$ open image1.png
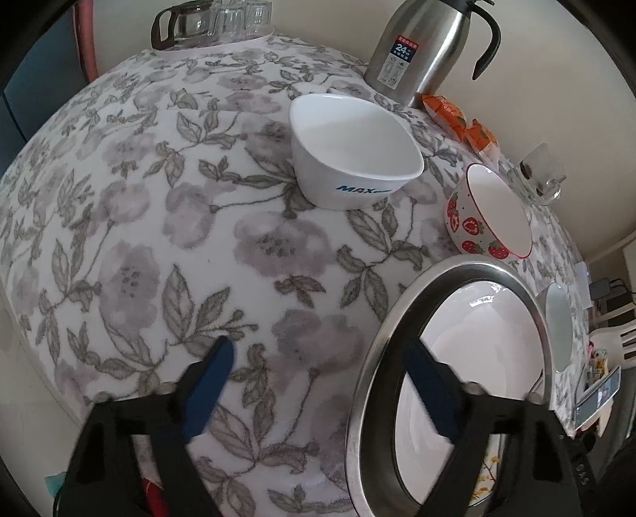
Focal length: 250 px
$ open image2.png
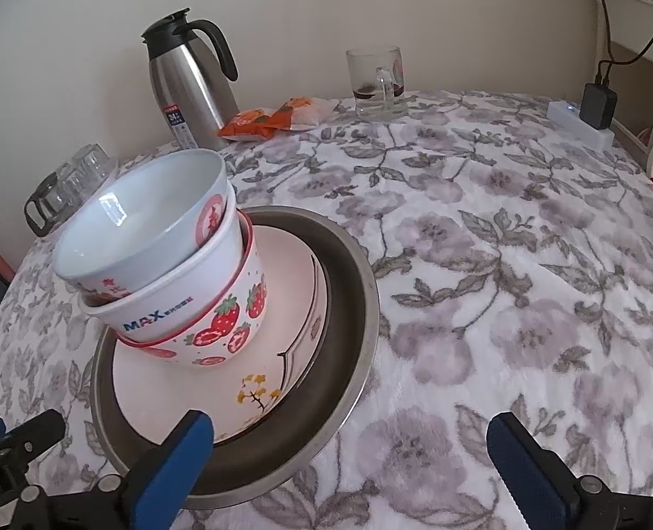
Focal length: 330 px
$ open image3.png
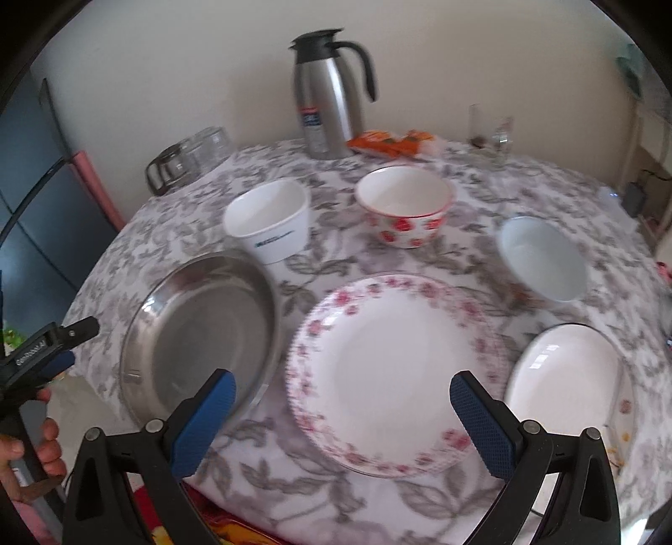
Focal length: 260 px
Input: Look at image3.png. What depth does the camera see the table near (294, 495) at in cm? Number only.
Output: 16.3
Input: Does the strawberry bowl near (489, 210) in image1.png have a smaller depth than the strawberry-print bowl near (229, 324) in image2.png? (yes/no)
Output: No.
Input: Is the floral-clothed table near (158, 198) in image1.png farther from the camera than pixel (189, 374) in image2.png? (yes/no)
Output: No.
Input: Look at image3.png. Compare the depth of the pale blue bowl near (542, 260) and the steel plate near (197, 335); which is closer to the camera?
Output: pale blue bowl
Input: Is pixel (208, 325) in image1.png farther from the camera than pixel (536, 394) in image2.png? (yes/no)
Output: No.
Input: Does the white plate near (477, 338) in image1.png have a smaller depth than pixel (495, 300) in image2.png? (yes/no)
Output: Yes.
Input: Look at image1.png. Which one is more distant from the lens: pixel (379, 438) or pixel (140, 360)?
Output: pixel (140, 360)
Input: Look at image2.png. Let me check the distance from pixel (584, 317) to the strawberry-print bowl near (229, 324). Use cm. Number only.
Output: 26.3
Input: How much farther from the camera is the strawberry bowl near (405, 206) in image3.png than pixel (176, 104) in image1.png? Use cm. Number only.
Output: 11.1
